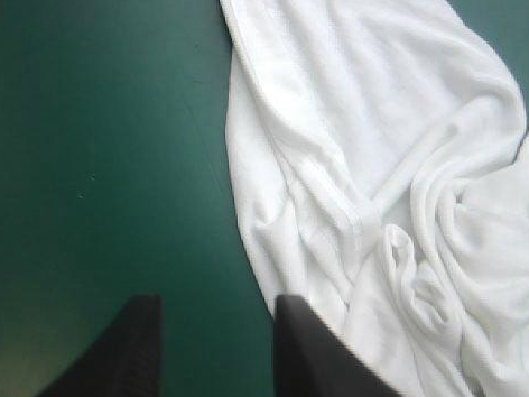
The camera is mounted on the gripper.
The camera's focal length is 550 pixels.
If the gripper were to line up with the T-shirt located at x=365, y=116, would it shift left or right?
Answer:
Right.
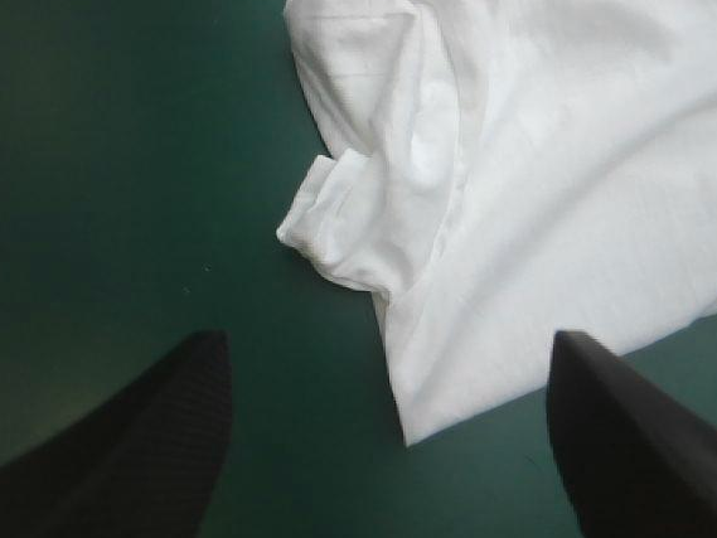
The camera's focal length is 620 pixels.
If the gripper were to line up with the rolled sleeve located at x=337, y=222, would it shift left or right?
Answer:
Left.
